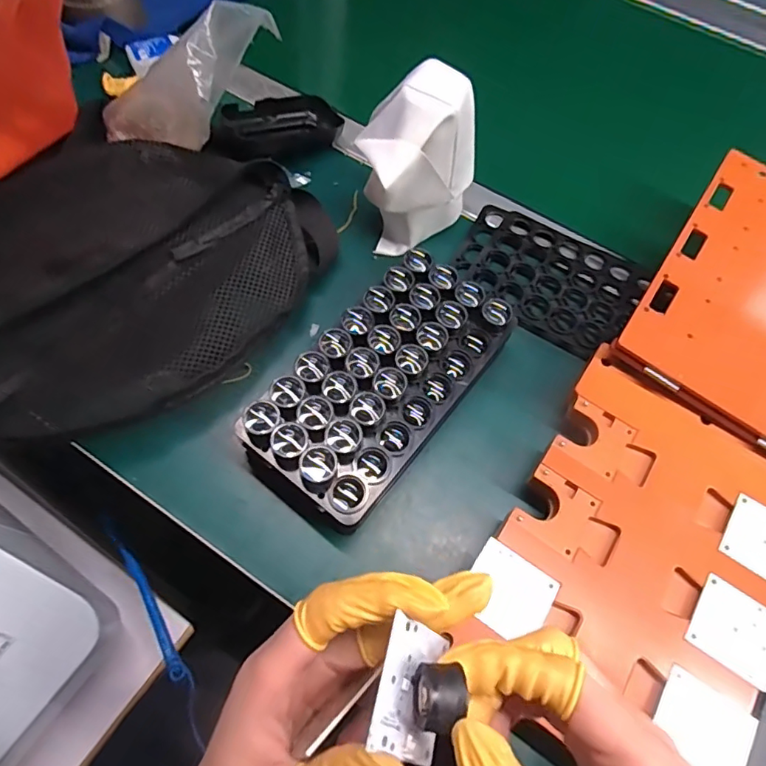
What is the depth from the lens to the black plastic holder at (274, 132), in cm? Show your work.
Edge pixels: (210, 134), (344, 122)
Actual span across the view ≈ 12.5 cm
Apparent span = √((344 - 210)² + (134 - 122)²) = 135 px
Focal length ≈ 520 px
Depth = focal length × actual span / apparent span = 520 × 12.5 / 135 = 48.1 cm
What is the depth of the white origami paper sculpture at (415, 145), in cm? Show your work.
Edge pixels: (417, 65), (417, 245)
Actual span across the view ≈ 14.0 cm
Apparent span = 245 - 65 = 180 px
Depth = focal length × actual span / apparent span = 520 × 14.0 / 180 = 40.4 cm
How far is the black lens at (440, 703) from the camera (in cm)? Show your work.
Edge pixels: (441, 663), (441, 735)
Actual span across the view ≈ 2.5 cm
Apparent span = 735 - 663 = 72 px
Depth = focal length × actual span / apparent span = 520 × 2.5 / 72 = 18.1 cm
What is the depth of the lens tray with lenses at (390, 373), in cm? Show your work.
Edge pixels: (459, 275), (276, 495)
Actual span across the view ≈ 20.1 cm
Apparent span = √((459 - 276)² + (495 - 275)²) = 286 px
Depth = focal length × actual span / apparent span = 520 × 20.1 / 286 = 36.5 cm
